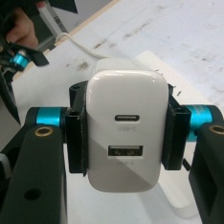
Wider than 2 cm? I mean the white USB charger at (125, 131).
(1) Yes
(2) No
(1) Yes
